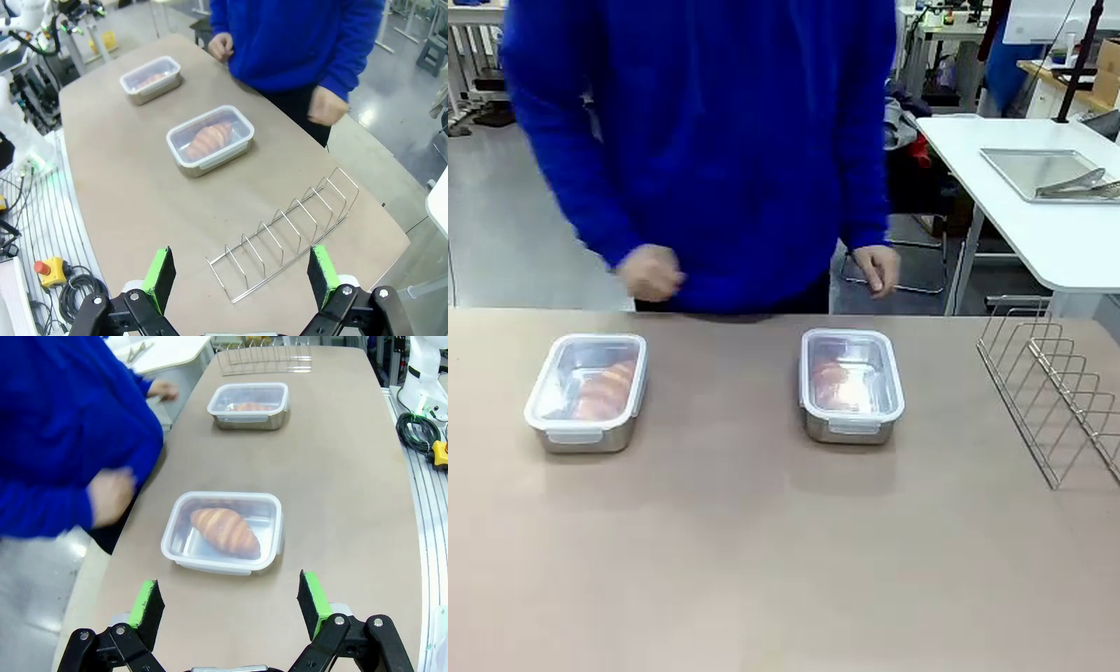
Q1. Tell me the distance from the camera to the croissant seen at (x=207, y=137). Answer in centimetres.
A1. 61 cm

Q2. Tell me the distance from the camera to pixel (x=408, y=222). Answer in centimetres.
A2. 130 cm

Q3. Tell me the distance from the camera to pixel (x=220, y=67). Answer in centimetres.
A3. 83 cm

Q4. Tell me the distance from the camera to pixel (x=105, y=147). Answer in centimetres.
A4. 68 cm

